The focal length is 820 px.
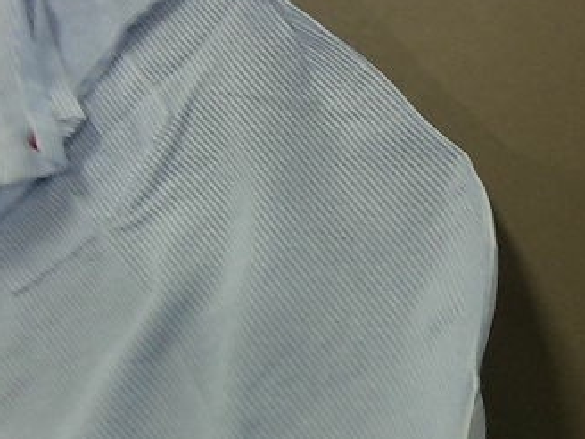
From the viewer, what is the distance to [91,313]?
37.6 centimetres

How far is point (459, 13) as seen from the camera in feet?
1.13

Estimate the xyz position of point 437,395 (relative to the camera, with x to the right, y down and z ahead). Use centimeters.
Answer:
(5.5, 6.7, 31.1)

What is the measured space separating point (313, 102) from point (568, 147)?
110 millimetres

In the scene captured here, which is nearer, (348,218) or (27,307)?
(348,218)

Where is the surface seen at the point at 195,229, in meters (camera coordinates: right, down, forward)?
(-0.042, 0.004, 0.361)

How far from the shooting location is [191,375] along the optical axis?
349mm

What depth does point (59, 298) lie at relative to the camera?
15.13 inches

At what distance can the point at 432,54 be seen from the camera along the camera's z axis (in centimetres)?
34.5

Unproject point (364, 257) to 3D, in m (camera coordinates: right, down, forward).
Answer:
(0.029, 0.016, 0.334)

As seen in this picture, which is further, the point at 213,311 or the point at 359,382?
the point at 213,311

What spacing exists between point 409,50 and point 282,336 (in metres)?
0.13

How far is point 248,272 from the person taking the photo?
1.143 ft

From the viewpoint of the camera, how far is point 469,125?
0.33 meters

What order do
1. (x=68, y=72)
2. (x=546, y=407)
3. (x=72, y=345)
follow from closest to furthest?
1. (x=546, y=407)
2. (x=72, y=345)
3. (x=68, y=72)

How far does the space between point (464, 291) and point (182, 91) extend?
0.16m

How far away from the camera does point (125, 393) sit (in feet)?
1.19

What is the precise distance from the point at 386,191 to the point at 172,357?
0.12 meters

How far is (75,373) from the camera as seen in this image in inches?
14.69

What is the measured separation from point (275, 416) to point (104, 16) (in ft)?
0.68

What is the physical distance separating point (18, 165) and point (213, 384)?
0.14 metres

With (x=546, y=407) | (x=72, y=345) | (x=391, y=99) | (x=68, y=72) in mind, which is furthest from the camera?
(x=68, y=72)

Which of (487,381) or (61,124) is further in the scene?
(61,124)
